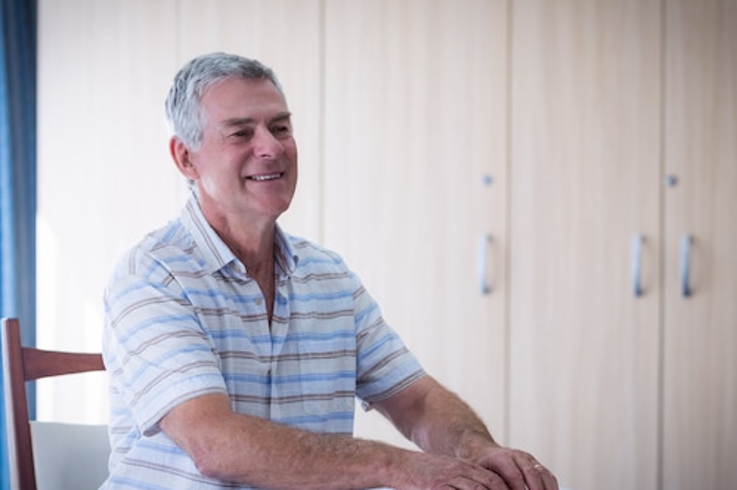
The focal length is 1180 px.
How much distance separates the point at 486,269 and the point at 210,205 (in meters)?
1.77

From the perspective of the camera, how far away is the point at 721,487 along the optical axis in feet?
12.6

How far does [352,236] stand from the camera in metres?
3.71

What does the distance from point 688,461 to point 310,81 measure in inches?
68.2

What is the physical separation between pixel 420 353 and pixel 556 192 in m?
0.68

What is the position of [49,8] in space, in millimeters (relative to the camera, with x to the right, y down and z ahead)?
(-1086, -807, 4026)

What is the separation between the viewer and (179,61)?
383 cm

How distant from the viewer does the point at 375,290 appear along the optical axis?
3705mm

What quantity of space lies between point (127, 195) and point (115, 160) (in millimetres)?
129

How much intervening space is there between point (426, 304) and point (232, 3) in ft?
3.75

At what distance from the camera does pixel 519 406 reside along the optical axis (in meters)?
3.75

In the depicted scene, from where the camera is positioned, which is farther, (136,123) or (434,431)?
(136,123)

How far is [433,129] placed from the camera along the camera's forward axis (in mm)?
3743

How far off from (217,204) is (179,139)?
0.55 ft

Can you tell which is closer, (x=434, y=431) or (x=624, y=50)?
(x=434, y=431)

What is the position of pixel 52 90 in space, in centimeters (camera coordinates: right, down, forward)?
(-107, -52, 401)

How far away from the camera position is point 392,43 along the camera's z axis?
3744mm

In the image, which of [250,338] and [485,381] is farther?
[485,381]

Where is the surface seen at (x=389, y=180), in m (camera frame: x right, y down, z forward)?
(0.07, -0.20, 3.72)

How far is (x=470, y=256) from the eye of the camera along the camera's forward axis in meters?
3.74

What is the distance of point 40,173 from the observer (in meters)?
4.05
